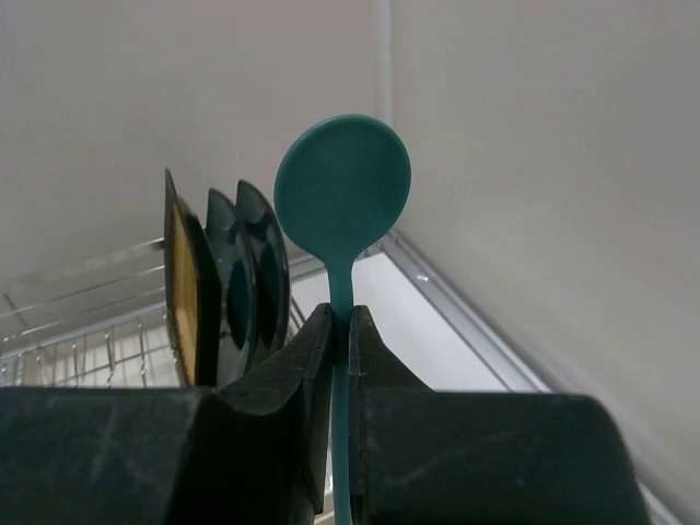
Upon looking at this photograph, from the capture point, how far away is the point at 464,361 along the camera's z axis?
20.60 inches

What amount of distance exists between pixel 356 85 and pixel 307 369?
0.598 m

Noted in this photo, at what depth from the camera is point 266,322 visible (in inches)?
13.72

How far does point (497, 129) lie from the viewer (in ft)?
1.497

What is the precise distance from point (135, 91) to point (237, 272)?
29.0cm

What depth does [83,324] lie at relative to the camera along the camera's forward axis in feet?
1.700

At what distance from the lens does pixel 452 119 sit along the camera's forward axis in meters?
0.524

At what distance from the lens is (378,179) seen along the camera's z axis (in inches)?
5.07

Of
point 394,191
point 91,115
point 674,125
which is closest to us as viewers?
point 394,191

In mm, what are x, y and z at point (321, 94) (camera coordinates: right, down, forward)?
(-55, -232, 603)

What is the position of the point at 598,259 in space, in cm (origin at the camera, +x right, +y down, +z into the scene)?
(21.8, 0.0, 38.9)

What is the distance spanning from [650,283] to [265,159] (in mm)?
489

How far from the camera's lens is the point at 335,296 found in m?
0.139

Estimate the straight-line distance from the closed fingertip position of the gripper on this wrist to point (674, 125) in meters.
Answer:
0.289

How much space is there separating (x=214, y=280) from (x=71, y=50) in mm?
327

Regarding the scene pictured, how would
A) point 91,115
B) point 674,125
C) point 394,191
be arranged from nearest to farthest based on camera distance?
1. point 394,191
2. point 674,125
3. point 91,115

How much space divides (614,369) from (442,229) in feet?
0.955

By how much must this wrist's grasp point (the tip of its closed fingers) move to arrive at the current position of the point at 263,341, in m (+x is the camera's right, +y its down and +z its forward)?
(-0.074, 0.049, 0.204)

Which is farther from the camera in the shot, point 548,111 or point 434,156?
point 434,156

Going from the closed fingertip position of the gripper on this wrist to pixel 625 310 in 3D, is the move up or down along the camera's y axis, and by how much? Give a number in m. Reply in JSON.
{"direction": "down", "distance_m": 0.026}

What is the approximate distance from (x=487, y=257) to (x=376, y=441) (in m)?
0.541

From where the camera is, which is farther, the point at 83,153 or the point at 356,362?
the point at 83,153

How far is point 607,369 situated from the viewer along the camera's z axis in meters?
0.421

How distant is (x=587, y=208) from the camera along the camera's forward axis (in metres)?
0.383

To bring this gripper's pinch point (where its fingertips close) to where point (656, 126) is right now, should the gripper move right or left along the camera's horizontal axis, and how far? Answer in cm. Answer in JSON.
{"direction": "right", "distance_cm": 21.9}

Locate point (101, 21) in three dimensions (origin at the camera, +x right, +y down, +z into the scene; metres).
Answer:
(-0.271, -0.250, 0.445)
